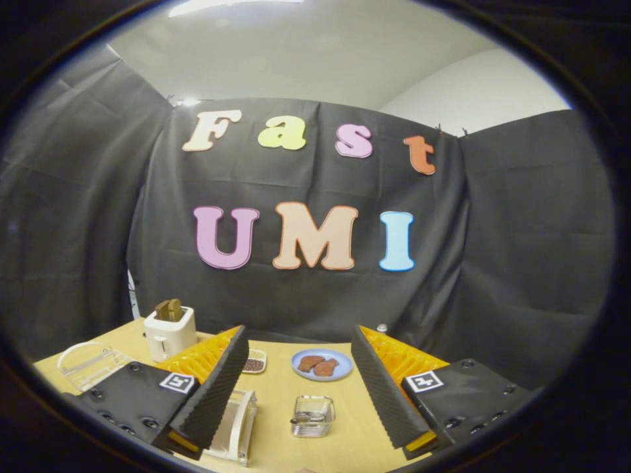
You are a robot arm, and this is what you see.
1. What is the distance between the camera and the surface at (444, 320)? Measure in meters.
0.942 m
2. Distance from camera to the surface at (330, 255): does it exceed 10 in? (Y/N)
Y
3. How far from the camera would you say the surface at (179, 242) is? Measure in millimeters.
829 mm
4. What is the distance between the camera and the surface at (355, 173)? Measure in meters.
0.960 m
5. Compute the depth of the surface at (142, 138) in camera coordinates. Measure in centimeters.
73.1 cm
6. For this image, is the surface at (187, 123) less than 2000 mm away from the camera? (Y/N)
Y
